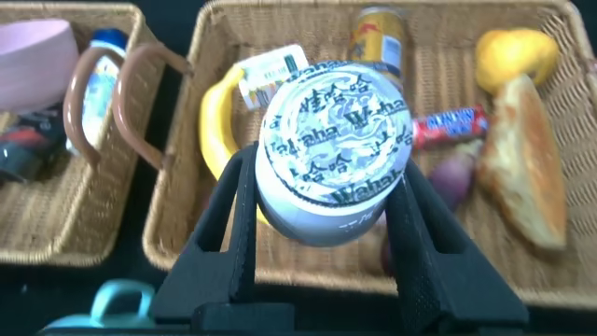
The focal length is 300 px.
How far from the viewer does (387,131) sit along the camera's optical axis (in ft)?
0.262

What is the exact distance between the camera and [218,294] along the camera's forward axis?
67mm

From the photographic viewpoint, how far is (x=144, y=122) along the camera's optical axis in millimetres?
364

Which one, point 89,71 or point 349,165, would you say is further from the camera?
point 89,71

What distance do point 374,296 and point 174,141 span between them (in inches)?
9.38

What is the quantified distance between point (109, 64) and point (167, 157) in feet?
0.574

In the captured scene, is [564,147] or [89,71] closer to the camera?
[89,71]

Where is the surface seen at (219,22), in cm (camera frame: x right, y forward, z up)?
(-9.1, 36.1, 17.7)

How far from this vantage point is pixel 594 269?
0.263 metres

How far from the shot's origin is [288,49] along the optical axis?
1.106 feet

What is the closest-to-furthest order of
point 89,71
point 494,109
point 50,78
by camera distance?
point 89,71
point 494,109
point 50,78

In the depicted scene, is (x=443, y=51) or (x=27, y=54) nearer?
(x=27, y=54)

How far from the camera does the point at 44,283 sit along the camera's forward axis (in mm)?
320

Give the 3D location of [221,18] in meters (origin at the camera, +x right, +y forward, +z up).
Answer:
(-0.088, 0.357, 0.181)

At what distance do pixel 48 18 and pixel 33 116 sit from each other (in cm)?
12.7

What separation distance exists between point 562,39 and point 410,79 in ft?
0.483

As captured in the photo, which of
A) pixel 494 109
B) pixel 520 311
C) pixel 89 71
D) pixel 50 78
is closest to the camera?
pixel 520 311

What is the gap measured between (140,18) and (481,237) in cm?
43.7

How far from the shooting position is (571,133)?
0.957 feet

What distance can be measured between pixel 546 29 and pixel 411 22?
139mm

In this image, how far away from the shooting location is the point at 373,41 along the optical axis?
307 mm

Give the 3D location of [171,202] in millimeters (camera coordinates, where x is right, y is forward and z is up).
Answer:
(-116, 281, -29)

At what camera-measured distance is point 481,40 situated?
33.9 centimetres
